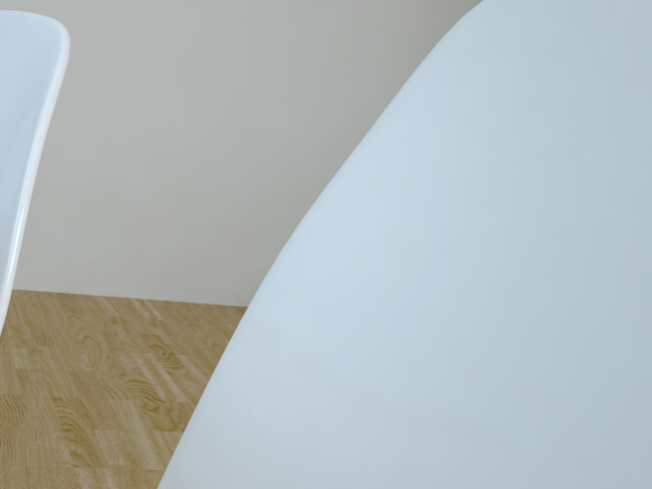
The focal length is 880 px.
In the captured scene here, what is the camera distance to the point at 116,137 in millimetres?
3479

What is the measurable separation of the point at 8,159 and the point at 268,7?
280cm

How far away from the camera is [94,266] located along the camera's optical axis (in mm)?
3542

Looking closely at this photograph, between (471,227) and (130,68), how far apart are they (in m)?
3.26

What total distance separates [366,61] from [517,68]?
3554mm

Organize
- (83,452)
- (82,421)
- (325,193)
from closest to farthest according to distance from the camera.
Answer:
(325,193), (83,452), (82,421)

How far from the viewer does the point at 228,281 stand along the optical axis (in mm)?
3791

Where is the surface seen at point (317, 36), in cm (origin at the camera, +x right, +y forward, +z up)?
(-4, 375, 90)

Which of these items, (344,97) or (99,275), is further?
(344,97)

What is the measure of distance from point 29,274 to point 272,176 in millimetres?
1099

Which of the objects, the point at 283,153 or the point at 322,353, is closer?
the point at 322,353

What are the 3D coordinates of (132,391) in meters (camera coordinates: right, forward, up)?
(-0.55, 2.48, -0.42)

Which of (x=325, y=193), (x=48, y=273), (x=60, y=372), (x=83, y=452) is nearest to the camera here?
(x=325, y=193)

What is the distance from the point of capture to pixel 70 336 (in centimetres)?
291

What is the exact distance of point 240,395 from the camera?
0.47m

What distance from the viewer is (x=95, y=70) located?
3.40 m

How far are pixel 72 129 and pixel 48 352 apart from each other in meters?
1.07

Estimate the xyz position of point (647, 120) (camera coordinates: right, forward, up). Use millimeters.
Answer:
(113, 318, 44)

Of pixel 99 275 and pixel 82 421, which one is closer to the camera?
pixel 82 421

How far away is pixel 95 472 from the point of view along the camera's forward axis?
75.4 inches

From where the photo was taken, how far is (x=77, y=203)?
11.4 feet

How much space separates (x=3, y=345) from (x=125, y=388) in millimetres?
476

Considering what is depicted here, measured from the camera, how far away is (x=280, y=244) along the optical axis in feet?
12.7
